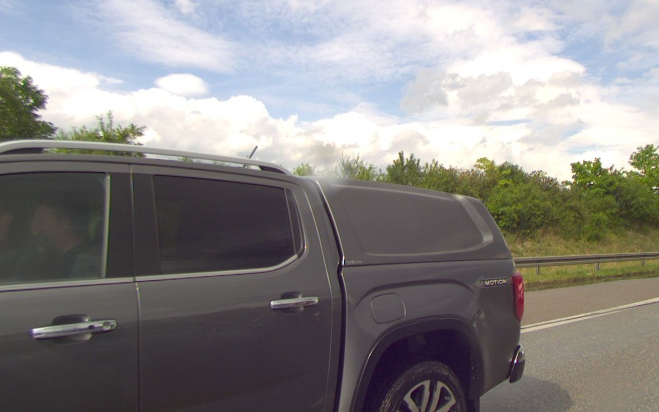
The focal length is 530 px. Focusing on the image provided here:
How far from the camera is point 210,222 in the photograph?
2.54 metres

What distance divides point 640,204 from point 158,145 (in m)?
41.0

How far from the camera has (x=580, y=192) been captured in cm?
3265

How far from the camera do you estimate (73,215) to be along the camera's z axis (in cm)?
238

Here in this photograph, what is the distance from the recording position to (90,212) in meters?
2.37

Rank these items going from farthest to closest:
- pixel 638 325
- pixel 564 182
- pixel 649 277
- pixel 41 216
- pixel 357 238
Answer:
pixel 564 182 → pixel 649 277 → pixel 638 325 → pixel 357 238 → pixel 41 216

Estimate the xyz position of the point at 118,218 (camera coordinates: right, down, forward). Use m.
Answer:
(-0.86, 0.05, 2.26)

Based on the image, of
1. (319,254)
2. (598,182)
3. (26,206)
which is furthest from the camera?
(598,182)

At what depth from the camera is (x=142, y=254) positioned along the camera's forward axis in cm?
216

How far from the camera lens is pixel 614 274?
17630 mm

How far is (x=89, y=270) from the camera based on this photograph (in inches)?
88.7

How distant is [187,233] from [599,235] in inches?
1338

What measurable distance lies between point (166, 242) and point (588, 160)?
139 ft

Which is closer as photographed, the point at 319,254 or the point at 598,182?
the point at 319,254

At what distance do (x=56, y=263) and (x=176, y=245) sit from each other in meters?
0.42

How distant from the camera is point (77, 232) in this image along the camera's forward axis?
223 cm

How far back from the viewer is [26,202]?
84.7 inches

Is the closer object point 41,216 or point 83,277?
point 41,216

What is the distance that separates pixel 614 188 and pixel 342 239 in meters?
38.9

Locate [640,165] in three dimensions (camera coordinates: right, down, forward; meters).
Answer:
(27.15, -3.43, 43.65)

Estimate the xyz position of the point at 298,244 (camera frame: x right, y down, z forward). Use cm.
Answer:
(-15, 19, 268)

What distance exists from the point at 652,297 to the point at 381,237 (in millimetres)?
11214

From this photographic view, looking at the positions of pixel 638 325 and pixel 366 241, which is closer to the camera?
pixel 366 241
